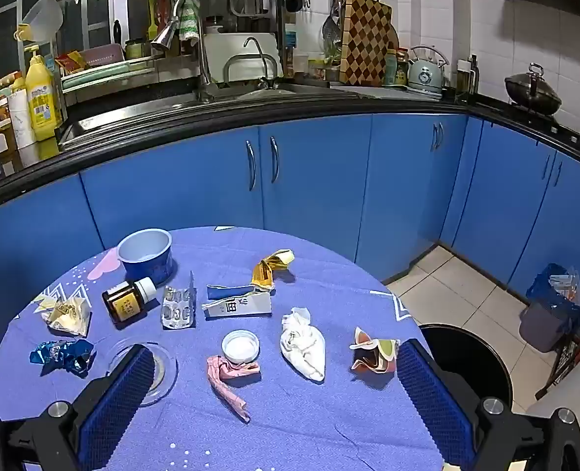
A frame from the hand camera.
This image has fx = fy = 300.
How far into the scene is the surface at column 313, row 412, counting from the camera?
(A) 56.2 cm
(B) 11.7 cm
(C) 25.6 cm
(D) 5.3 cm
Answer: (C) 25.6 cm
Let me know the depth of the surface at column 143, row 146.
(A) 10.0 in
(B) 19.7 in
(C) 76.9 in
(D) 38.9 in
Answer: (B) 19.7 in
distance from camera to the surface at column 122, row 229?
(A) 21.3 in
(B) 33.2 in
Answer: (A) 21.3 in
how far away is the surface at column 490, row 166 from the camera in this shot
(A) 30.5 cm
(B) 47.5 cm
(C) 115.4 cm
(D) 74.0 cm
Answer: (C) 115.4 cm
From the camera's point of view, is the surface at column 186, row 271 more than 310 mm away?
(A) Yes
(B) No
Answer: (A) Yes
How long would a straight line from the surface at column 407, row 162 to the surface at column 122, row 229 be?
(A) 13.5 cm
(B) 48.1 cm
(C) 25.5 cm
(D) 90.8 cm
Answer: (D) 90.8 cm
